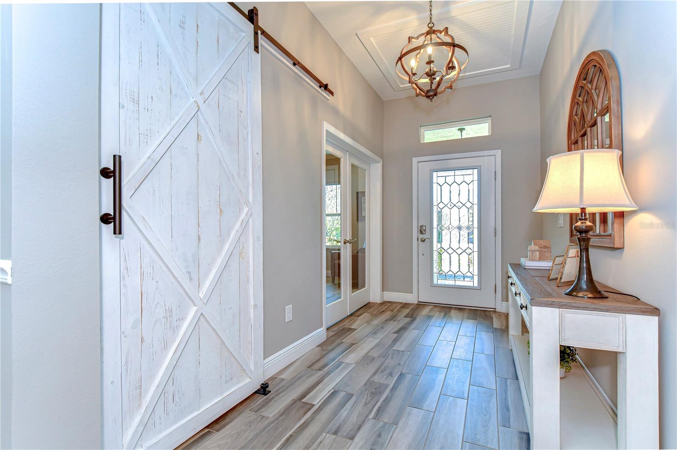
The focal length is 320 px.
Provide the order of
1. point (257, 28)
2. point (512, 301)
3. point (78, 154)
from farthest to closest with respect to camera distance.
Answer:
point (512, 301), point (257, 28), point (78, 154)

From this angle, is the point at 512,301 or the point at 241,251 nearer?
the point at 241,251

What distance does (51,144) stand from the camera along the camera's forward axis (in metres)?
1.11

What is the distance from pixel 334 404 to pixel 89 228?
154 centimetres

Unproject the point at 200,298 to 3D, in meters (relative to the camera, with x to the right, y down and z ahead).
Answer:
(-0.73, 0.39, 1.69)

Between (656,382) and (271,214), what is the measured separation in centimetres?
211

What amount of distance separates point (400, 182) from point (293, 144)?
91.3 inches

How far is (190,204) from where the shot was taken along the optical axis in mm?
1653

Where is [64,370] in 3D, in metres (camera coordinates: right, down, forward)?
(-0.97, 0.51, 1.13)

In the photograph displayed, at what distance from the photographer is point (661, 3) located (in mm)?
1203

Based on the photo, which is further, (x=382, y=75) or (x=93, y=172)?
(x=382, y=75)

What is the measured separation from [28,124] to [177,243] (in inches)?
27.8

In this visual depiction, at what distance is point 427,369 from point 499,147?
2.95 m

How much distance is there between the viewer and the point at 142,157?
4.64 ft

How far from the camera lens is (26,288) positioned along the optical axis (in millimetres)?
1051

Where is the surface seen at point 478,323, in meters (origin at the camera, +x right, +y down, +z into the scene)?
(1.52, 1.07, 3.47)

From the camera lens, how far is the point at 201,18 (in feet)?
5.67

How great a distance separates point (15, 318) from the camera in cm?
103

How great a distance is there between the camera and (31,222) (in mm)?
1062

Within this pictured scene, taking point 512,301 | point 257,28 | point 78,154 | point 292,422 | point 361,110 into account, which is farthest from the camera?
point 361,110

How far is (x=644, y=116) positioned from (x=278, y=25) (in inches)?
89.4

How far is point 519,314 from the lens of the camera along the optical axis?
105 inches

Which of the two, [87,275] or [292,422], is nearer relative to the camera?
[87,275]
